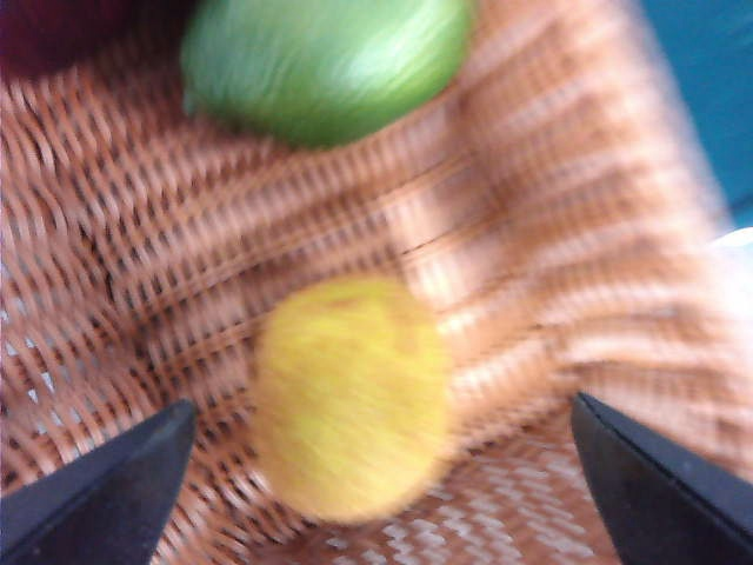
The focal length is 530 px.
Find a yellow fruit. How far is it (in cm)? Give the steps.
Position in the image: (350, 399)
Endpoints: (347, 275), (355, 522)
Size in pixels = √((355 − 347)² + (522 − 275)²) = 247 px
True size ≈ 6.6 cm
Distance from the camera = focal length × true size / size in pixels = 530 × 6.6 / 247 = 14.2 cm
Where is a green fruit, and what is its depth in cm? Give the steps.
Position in the image: (318, 66)
Endpoints: (182, 73), (454, 73)
Size in pixels = 454 − 182 = 272 px
True size ≈ 7.5 cm
Distance from the camera = focal length × true size / size in pixels = 530 × 7.5 / 272 = 14.6 cm
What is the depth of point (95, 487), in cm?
8.7
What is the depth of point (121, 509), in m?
0.10
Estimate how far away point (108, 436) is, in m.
0.16
